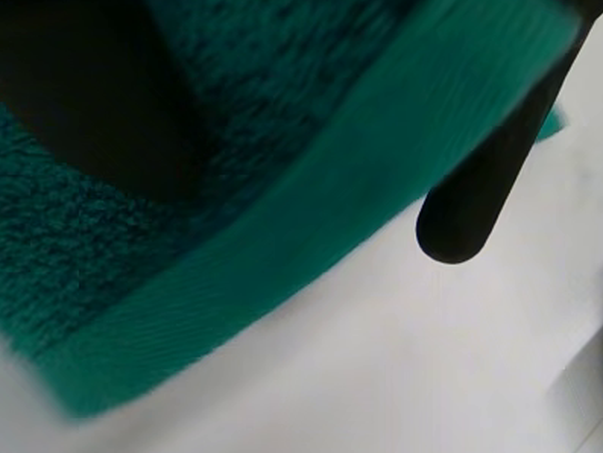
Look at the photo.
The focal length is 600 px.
> Tell me by how much the spot at [410, 350] is farther from the camera than the spot at [222, 441].
52 mm behind.
> Guess how far the spot at [360, 408] is from the lens.
206 mm from the camera.
> Is it the spot at [555, 412] or the spot at [342, 430] that's farther from the camera?
The spot at [555, 412] sits farther back.
> Estimate how far from the lens the spot at [438, 278] is.
240 mm from the camera.
> Estimate the true distance between the spot at [438, 278] and the spot at [222, 441].
The distance is about 111 mm.
> Give me the direct distance from the spot at [410, 350] to the spot at [360, 408].
Close to 32 mm.
